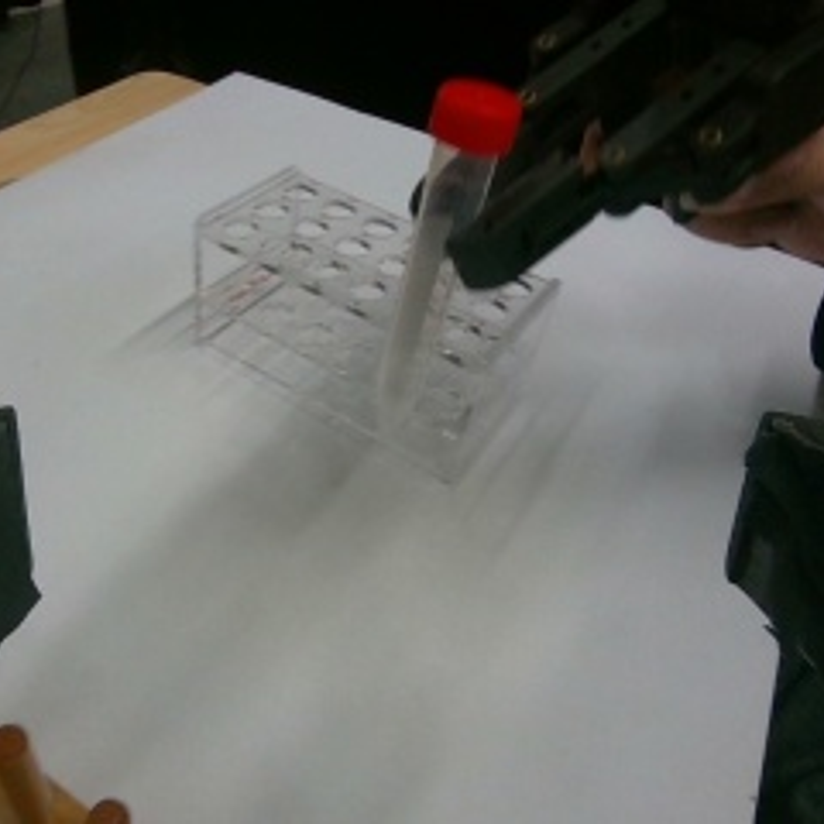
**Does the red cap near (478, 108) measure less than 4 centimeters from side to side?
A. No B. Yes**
B. Yes

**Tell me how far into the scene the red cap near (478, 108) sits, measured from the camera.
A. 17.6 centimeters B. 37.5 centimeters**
A. 17.6 centimeters

